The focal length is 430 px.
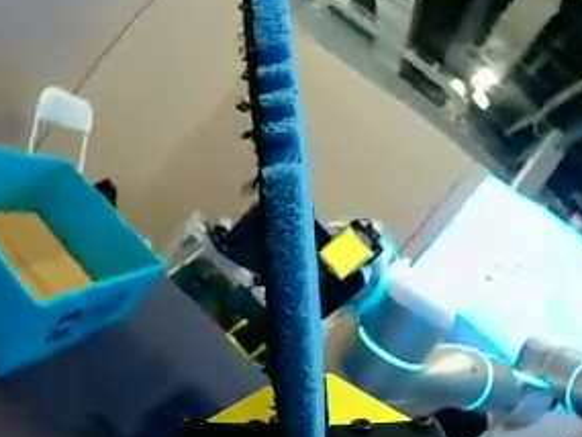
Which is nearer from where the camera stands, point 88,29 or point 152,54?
point 88,29

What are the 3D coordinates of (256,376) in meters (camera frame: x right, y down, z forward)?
(-0.083, 0.371, 0.965)

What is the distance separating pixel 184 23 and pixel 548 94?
468.6cm

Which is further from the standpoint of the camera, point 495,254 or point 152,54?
point 152,54

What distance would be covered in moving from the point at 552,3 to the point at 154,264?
4709 mm

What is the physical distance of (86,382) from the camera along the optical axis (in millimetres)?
539

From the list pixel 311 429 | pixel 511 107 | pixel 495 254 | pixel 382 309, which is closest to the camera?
pixel 311 429

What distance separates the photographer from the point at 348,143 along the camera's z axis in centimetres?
247.3

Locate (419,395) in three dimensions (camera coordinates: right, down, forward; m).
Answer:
(0.175, 0.244, 0.542)

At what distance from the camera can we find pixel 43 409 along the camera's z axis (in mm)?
435

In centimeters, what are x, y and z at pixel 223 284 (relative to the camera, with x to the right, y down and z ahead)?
(-31.2, 30.7, 197.0)

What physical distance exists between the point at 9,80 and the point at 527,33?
16.714ft

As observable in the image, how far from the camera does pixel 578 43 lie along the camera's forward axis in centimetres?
370.0

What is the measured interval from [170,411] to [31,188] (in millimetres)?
481

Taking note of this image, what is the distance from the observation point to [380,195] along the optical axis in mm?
2366

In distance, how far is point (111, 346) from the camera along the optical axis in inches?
25.92

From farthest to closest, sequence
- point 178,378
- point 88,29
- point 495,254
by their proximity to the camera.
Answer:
1. point 88,29
2. point 495,254
3. point 178,378

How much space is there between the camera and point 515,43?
4533mm

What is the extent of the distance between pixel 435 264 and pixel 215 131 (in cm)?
159.8

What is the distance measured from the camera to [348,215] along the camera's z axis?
2.392 m

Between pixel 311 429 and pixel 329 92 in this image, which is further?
pixel 329 92

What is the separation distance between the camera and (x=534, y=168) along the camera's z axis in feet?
17.475

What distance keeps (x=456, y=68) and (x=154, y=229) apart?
5.181 metres
